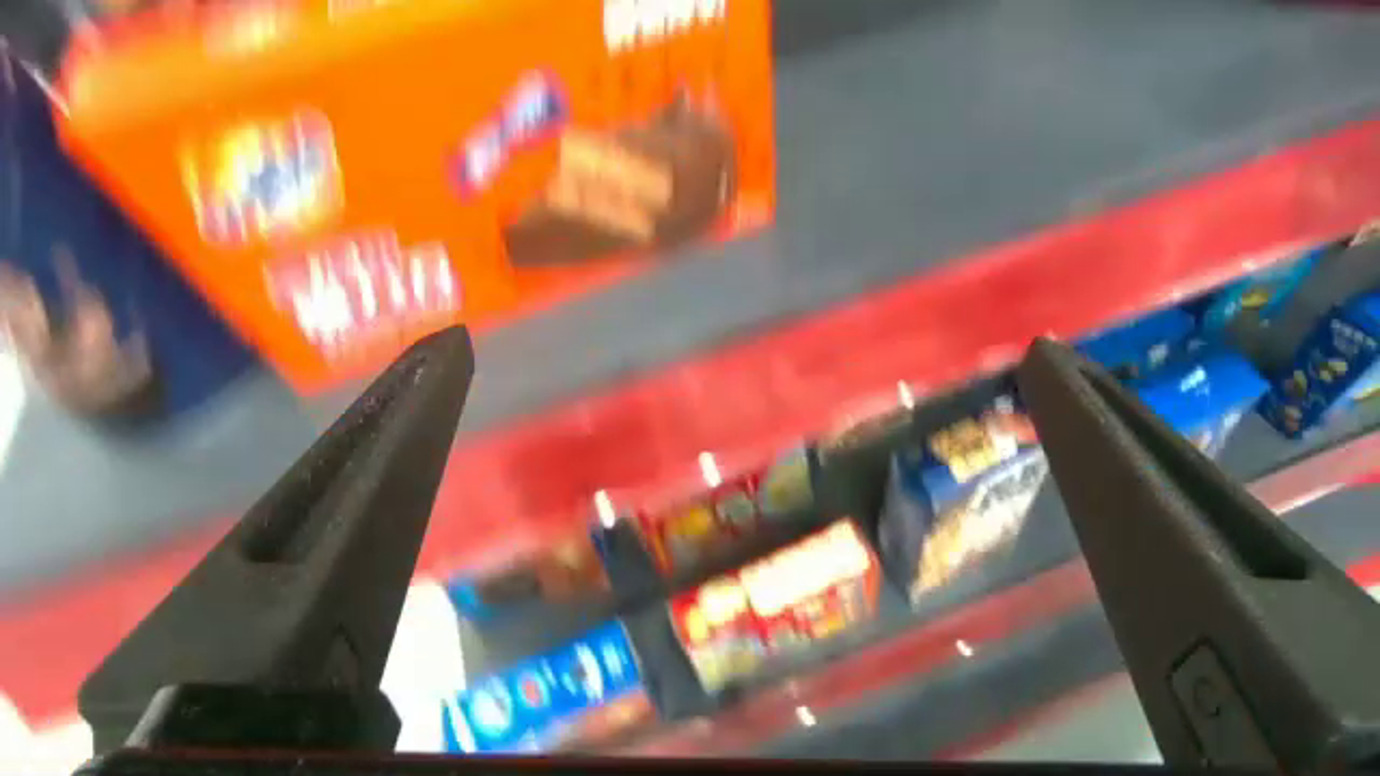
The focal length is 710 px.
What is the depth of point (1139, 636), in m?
0.093
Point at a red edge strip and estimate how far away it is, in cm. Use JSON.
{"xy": [936, 330], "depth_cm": 24.4}
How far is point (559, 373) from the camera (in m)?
0.227
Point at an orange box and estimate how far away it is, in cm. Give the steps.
Location: (399, 164)
Edges: (115, 195), (773, 195)
Span in pixels = 773 - 115 = 658 px
Actual span ≈ 18.9 cm
Depth = focal length × actual span / span in pixels = 710 × 18.9 / 658 = 20.4 cm
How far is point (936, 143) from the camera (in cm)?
27.5
